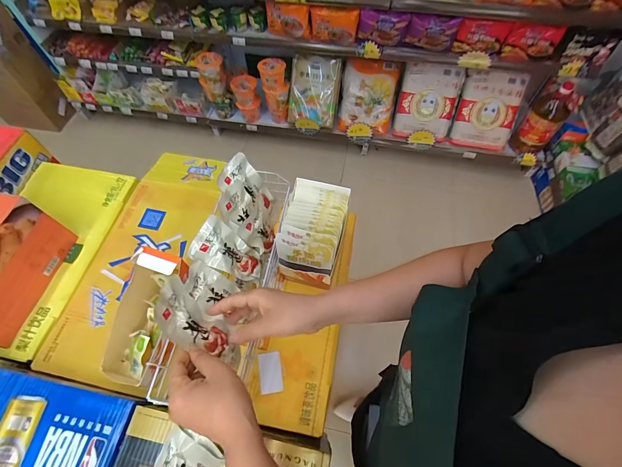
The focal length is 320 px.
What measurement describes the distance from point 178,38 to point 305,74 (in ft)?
2.068

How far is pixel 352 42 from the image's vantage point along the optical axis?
1.440 metres

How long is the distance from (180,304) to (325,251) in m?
0.206

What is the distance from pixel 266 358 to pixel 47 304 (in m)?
0.417

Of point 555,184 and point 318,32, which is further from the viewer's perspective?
point 555,184

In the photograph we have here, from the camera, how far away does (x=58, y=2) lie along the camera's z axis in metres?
1.539

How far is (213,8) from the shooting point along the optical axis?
1439mm

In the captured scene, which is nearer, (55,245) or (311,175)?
(55,245)

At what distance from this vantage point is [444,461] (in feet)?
0.674

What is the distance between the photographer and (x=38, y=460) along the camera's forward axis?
0.425m

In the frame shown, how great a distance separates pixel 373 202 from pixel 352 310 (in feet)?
5.773

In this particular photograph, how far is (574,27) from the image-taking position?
135.2cm

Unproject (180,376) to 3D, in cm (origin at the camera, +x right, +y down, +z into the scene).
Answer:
(-13.8, 15.0, 33.9)

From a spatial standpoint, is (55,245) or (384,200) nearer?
(55,245)

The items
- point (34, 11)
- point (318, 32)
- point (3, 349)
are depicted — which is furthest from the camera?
point (34, 11)

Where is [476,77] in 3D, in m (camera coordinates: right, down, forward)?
(0.860, -0.810, 1.672)

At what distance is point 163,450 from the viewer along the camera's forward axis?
0.414 meters

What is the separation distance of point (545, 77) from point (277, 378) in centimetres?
195.7

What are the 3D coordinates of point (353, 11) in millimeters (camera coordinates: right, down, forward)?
(181, -943, 1366)

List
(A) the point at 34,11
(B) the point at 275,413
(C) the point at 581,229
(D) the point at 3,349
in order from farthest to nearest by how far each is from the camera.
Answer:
(A) the point at 34,11 > (D) the point at 3,349 > (B) the point at 275,413 > (C) the point at 581,229

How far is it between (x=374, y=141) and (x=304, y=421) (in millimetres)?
1572

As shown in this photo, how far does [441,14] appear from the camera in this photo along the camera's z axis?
1.379 m

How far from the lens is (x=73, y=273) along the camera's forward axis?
0.611 m
